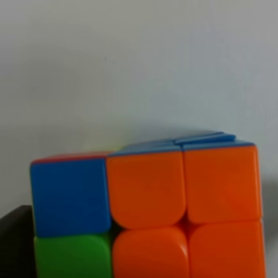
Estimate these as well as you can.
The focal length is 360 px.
(1) the cube located at x=184, y=203 relative to the jaws, all three axes please
Roughly is fine.
Solution: 3 mm to the left; 25 mm up; 23 mm back
